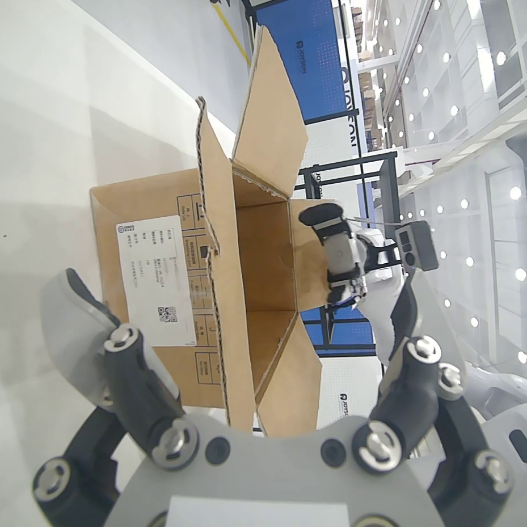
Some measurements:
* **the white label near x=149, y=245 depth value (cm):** 26.3
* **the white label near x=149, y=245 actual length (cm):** 12.7
